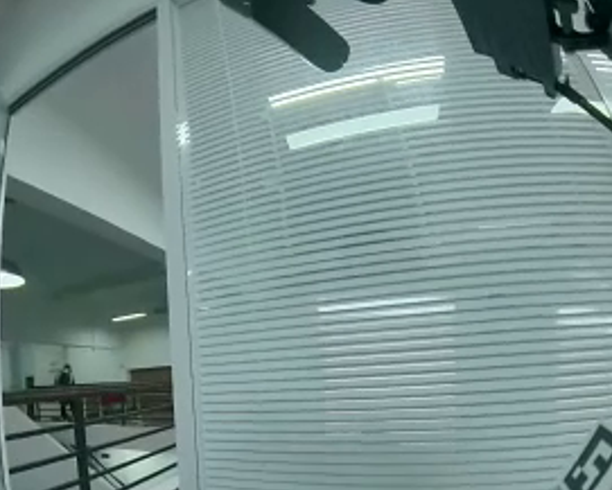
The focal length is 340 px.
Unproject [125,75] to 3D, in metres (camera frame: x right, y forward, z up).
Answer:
(-0.971, 1.863, 1.075)

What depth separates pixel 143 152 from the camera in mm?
2706

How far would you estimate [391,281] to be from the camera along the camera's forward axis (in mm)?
741

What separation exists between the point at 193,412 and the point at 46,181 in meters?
1.713

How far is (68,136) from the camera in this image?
190.4cm

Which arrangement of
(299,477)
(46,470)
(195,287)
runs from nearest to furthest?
1. (299,477)
2. (195,287)
3. (46,470)

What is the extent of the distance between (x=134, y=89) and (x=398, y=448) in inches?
91.11

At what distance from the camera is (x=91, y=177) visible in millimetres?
2037

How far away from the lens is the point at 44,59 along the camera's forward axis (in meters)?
1.198

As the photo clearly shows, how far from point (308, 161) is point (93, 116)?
6.630ft

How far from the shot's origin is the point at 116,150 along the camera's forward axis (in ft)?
7.764

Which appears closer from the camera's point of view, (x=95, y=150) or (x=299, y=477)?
(x=299, y=477)

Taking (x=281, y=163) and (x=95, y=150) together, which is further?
(x=95, y=150)

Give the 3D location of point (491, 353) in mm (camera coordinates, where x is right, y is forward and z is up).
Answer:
(377, 667, -189)

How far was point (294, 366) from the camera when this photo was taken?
2.312 feet

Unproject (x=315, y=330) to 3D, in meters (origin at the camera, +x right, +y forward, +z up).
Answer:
(0.024, 0.726, -0.178)

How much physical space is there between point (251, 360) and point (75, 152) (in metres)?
2.014

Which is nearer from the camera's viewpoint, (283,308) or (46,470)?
(283,308)

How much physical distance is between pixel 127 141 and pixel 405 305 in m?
2.568

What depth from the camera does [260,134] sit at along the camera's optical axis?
2.953 ft

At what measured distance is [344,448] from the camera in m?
0.637

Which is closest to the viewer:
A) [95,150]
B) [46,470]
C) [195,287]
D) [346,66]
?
[195,287]

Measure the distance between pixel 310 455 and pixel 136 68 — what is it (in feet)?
7.040
